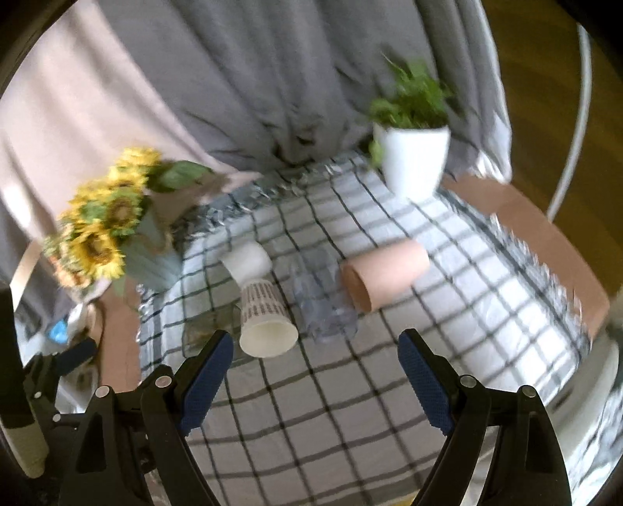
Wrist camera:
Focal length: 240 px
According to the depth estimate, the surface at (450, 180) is 454 millimetres from the camera.
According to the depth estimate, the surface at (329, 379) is 273 millimetres from the camera.
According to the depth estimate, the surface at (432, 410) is 70 millimetres from the camera.
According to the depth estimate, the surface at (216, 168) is 497 millimetres from the camera.
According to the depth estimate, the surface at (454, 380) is 69 millimetres from the camera.
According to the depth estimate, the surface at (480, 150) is 380 millimetres from the camera.
